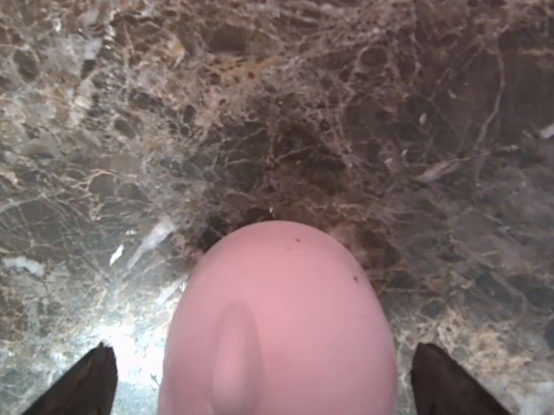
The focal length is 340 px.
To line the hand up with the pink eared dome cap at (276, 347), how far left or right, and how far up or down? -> right by 0.3 centimeters and up by 2.4 centimeters
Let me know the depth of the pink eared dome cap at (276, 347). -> 7.2 centimeters
